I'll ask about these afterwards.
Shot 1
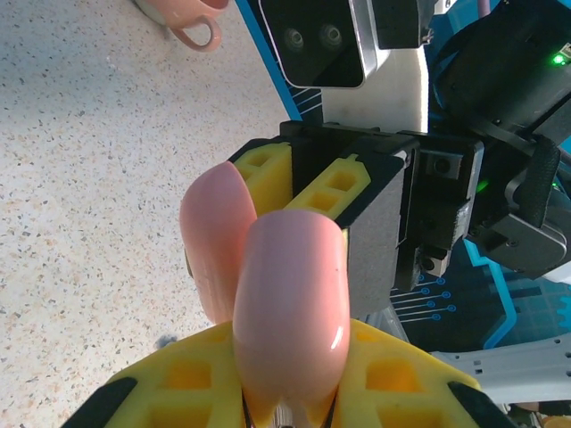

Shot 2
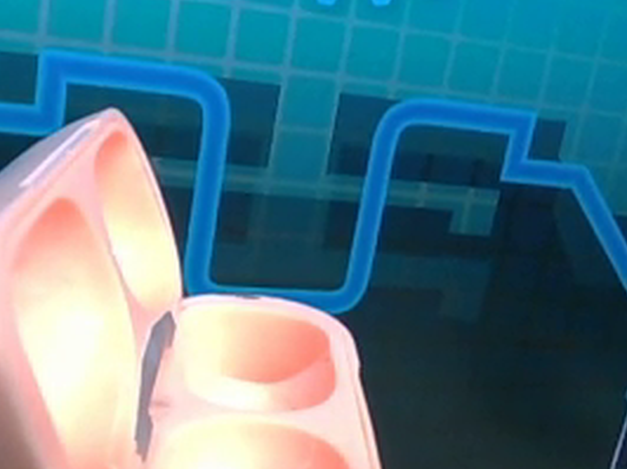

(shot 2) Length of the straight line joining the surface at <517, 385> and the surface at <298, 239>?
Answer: ~9 inches.
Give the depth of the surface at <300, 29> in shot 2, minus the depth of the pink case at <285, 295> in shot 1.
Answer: 20 inches.
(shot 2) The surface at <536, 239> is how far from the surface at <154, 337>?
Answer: ~25 inches.
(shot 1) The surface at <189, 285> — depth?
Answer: ~14 inches.
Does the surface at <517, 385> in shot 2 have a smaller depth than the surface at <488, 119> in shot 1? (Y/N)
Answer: N.
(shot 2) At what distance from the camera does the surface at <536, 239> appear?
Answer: ~27 inches.
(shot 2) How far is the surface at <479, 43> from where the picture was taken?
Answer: ~25 inches.
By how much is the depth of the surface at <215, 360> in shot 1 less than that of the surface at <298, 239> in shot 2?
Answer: 22 inches.
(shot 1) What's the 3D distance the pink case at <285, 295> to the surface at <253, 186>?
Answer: ~3 inches.
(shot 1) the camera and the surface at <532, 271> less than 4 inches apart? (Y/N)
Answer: N.
